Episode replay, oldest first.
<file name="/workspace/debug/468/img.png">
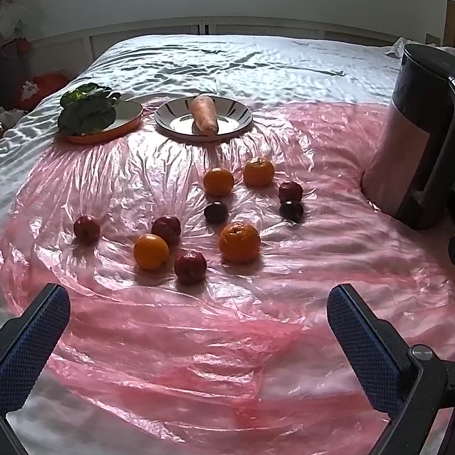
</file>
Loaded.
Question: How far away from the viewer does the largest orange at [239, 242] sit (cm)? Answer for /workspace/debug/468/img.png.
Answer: Depth: 30.8 centimeters.

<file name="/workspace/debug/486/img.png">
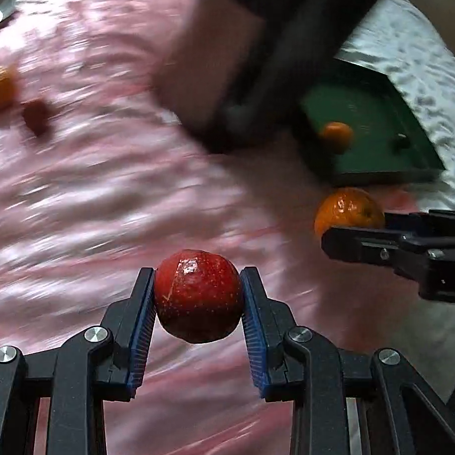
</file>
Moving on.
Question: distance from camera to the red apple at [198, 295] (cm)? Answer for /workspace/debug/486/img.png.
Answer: Approximately 9.9 centimeters.

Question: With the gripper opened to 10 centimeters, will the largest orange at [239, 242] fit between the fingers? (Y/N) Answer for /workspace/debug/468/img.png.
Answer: Y

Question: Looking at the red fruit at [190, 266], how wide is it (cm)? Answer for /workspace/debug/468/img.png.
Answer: 3.3 centimeters, roughly.

